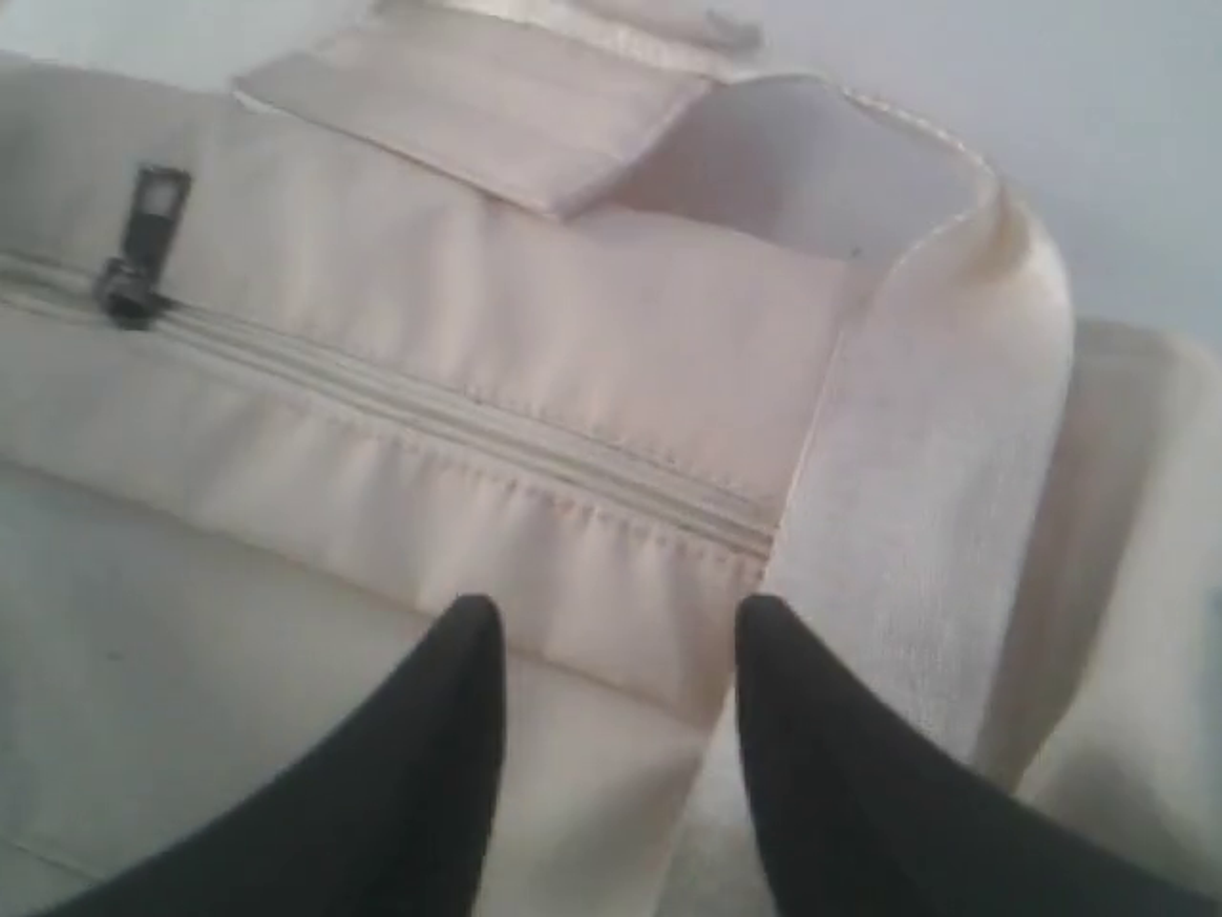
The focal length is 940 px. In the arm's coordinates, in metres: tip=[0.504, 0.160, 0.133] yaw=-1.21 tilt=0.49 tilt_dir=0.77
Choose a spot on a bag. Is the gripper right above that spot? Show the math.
Bag: pixel (472, 348)
Spot straight below the gripper: (670, 632)
Offset right in the image ≈ -0.041 m
Offset up in the image ≈ 0.053 m
Image right, in the arm's axes = (cos(yaw), sin(yaw)) = (cos(-1.21), sin(-1.21)) = (0.353, -0.936)
Image up, in the arm's axes = (-sin(yaw), cos(yaw)) = (0.936, 0.353)
Move = offset right * image right + offset up * image up = -0.041 * (0.353, -0.936) + 0.053 * (0.936, 0.353) = (0.035, 0.057) m
New position = tip + move = (0.504, 0.160) + (0.035, 0.057) = (0.539, 0.217) m
Distance to move = sqrt(0.035^2 + 0.057^2) = 0.067 m
Lined up (within 0.02 m)? 0.067 >= 0.02, so no
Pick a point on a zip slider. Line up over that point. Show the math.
Zip slider: pixel (125, 291)
Spot straight below the gripper: (670, 632)
Offset right in the image ≈ -0.116 m
Offset up in the image ≈ 0.065 m
Image right, in the arm's axes = (cos(yaw), sin(yaw)) = (cos(-1.21), sin(-1.21)) = (0.353, -0.936)
Image up, in the arm's axes = (-sin(yaw), cos(yaw)) = (0.936, 0.353)
Move = offset right * image right + offset up * image up = -0.116 * (0.353, -0.936) + 0.065 * (0.936, 0.353) = (0.020, 0.132) m
New position = tip + move = (0.504, 0.160) + (0.020, 0.132) = (0.524, 0.292) m
Distance to move = sqrt(0.020^2 + 0.132^2) = 0.134 m
Lined up before the move (within 0.02 m)? 0.134 >= 0.02, so no
